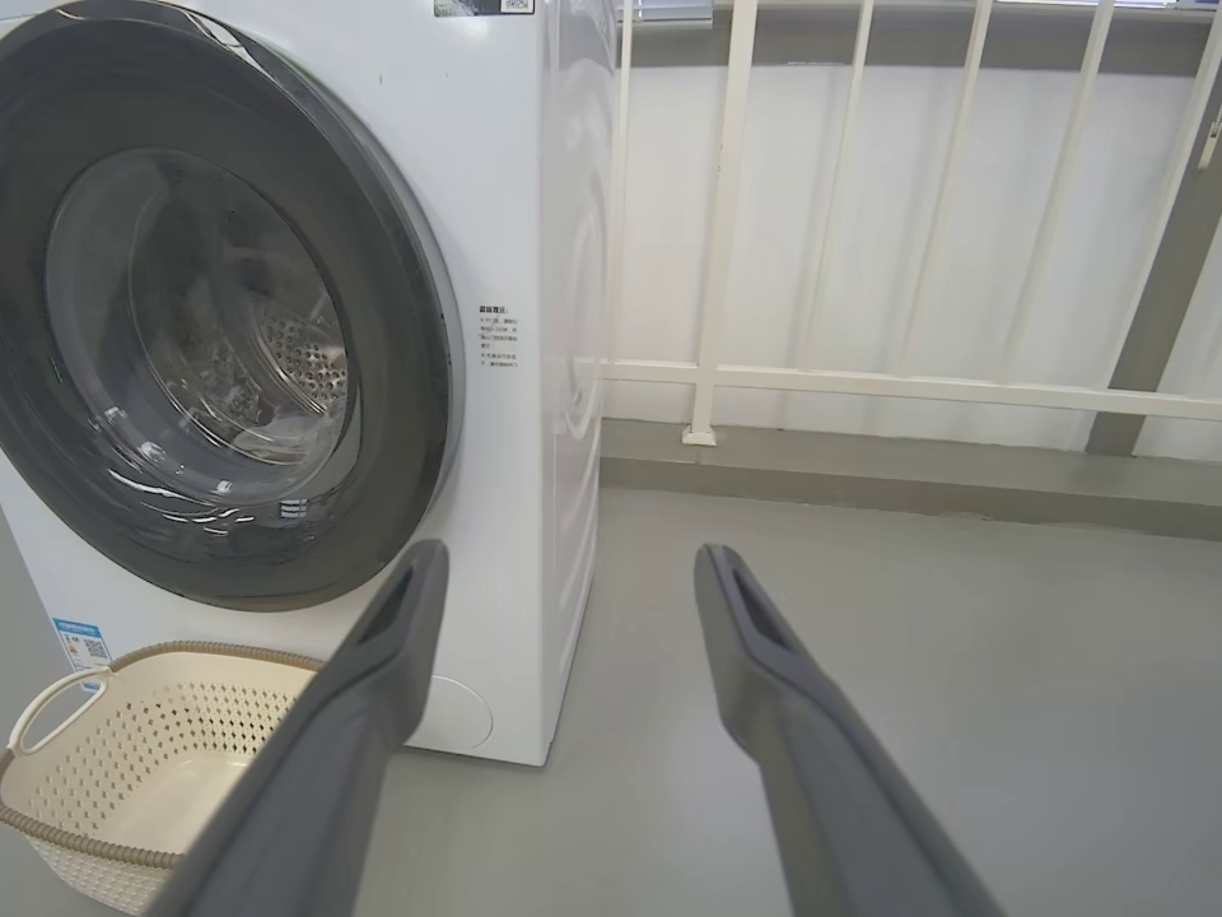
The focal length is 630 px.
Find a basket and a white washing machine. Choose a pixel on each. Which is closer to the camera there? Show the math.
Basket: pixel (113, 787), depth ≈ 58.8 cm
White washing machine: pixel (374, 345), depth ≈ 44.6 cm
Compare the depths: 44.6 < 58.8
Closer to the camera: white washing machine
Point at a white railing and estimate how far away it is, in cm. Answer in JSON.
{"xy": [968, 390], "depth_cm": 117.8}
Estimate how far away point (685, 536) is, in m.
1.113
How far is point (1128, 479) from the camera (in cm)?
116.8
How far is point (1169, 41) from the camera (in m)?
0.943
